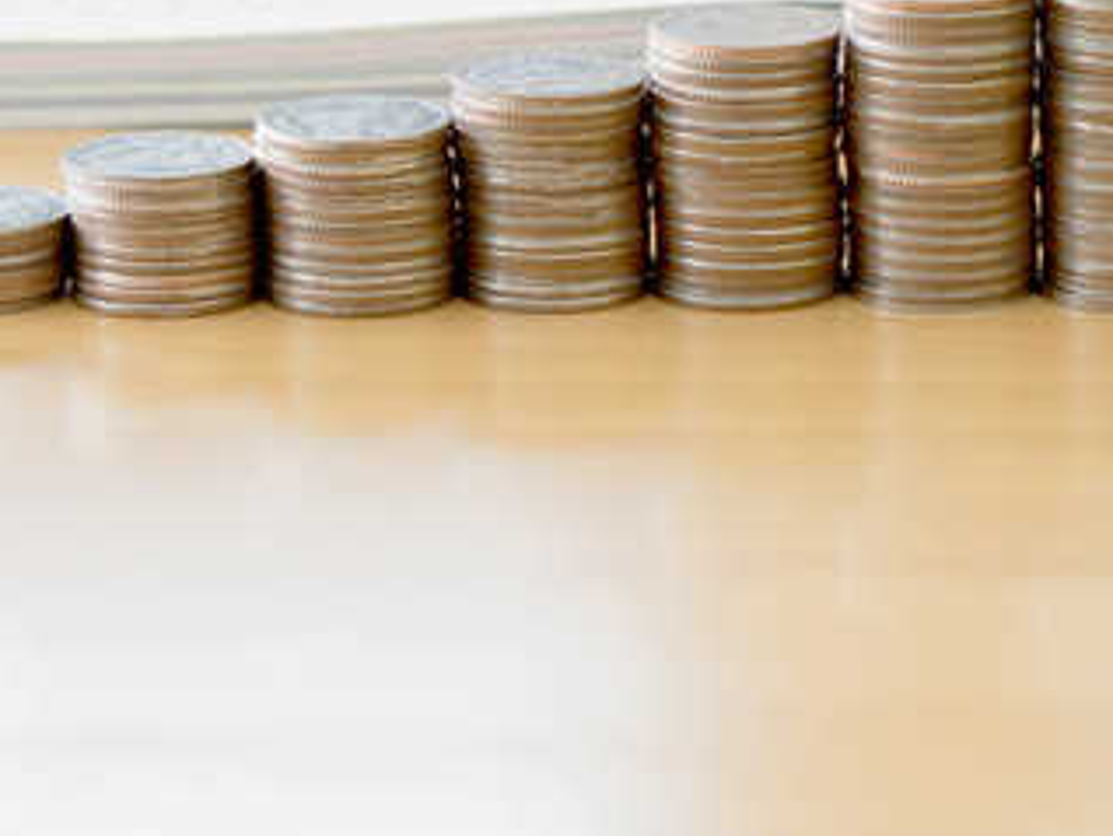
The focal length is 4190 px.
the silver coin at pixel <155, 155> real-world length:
23 mm.
